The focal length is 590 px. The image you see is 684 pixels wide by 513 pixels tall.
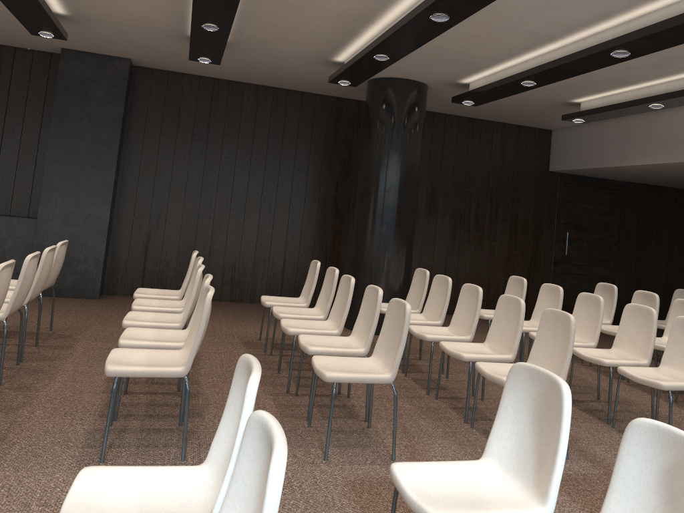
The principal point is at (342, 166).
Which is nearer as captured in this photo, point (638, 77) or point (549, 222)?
point (638, 77)

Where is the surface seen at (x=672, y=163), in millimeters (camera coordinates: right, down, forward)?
(4177, -35, 7403)

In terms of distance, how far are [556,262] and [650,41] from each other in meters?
6.07

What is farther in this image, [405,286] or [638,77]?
[405,286]

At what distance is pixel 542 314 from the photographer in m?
4.22

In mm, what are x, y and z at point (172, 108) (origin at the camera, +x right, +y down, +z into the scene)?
(-2377, -808, 8219)

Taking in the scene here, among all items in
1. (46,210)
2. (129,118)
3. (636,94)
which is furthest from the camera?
(129,118)

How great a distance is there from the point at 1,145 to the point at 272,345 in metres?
4.74

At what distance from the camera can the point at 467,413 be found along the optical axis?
4.24 meters

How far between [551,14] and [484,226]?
208 inches

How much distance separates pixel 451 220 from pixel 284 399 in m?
5.45

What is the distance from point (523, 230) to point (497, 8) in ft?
18.8

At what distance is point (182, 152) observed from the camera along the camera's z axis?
8.23m

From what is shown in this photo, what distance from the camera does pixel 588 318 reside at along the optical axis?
218 inches

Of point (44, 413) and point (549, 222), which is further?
point (549, 222)

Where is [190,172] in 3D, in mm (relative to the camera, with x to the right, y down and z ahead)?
(-2131, 93, 8245)

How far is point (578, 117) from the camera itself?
292 inches

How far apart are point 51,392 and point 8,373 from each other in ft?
1.85

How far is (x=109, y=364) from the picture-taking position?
3185 millimetres

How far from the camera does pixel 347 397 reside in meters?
4.54

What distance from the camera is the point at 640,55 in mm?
4719

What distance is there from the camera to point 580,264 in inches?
390

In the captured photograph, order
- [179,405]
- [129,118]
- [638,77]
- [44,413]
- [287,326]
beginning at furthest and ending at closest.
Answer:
[129,118], [638,77], [287,326], [179,405], [44,413]
